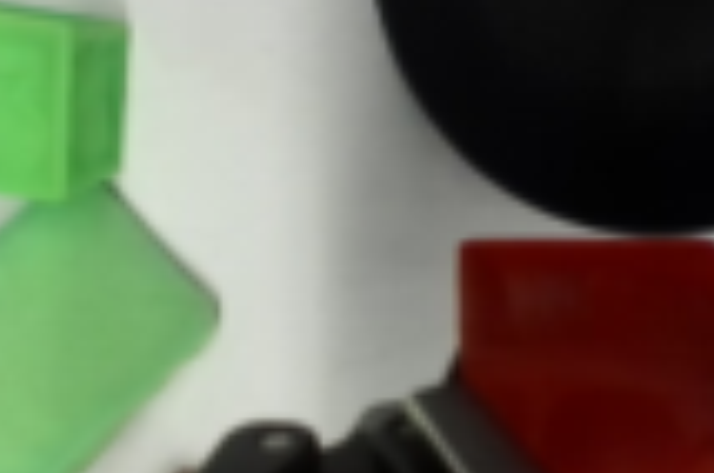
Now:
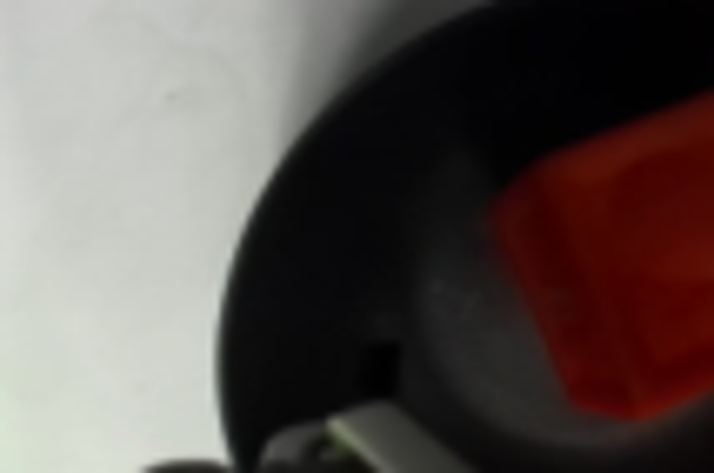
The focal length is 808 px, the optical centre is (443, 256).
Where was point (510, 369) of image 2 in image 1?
[576, 14]
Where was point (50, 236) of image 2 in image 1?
out of view
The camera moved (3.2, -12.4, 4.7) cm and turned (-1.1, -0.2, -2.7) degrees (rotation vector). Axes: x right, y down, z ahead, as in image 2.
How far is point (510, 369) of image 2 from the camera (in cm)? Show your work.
In image 1: (576, 14)
Lens distortion: small
With the camera's turn undone = (576, 14) rotated by (1.1, 0.2, 2.7) degrees = (591, 4)
Disparity in y = 4 − 369 = -365 px
Pixels from centre = 4 − 256 = -252 px
Depth = (focal length × move down − pixels from centre × move ahead) / disparity = (808 × (-12.4) − (-252) × 4.7) / (-365) = (-10019.2 − (-1184.4)) / (-365) = -8834.8 / (-365) = 24.2 cm
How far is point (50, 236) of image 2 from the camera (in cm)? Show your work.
In image 1: out of view, so can't triangulate
Depth ≈ 23.1 cm
